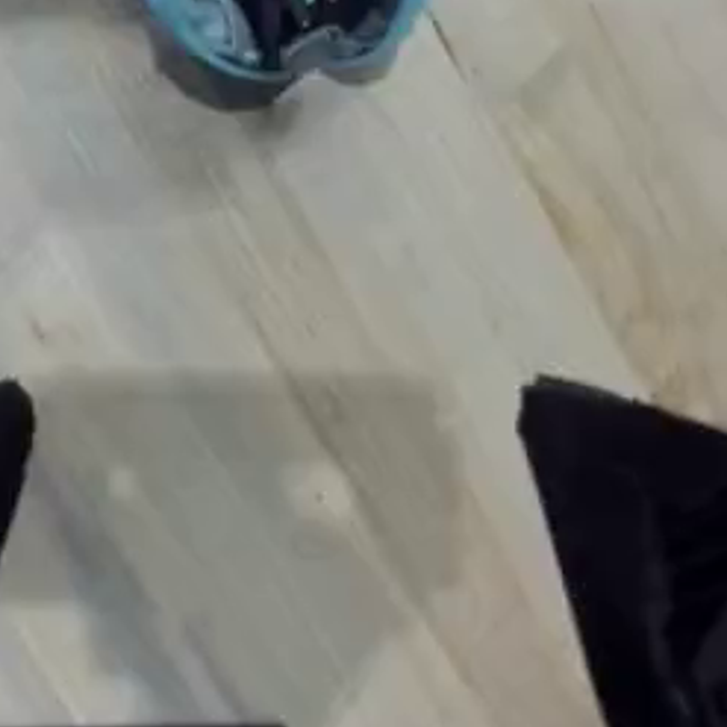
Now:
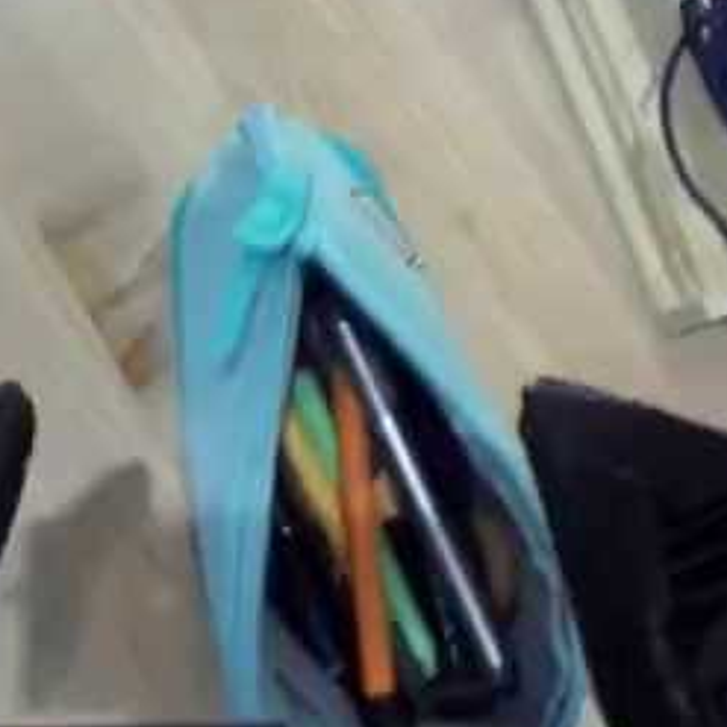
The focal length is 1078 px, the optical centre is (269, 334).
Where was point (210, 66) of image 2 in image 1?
out of view
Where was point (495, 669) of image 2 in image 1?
out of view
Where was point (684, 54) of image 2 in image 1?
out of view
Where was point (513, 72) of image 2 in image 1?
out of view
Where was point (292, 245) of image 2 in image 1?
out of view
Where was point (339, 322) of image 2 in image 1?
out of view
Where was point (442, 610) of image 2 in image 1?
out of view
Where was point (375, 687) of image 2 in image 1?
out of view
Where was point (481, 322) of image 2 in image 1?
out of view
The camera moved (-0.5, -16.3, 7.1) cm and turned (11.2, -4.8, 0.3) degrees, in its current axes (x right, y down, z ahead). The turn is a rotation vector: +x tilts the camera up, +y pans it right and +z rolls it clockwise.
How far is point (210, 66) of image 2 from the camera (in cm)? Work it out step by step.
Same point in image 1: out of view, so can't triangulate
Estimated depth ≈ 42.8 cm
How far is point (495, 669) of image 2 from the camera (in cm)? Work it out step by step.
Same point in image 1: out of view, so can't triangulate
Estimated depth ≈ 35.7 cm
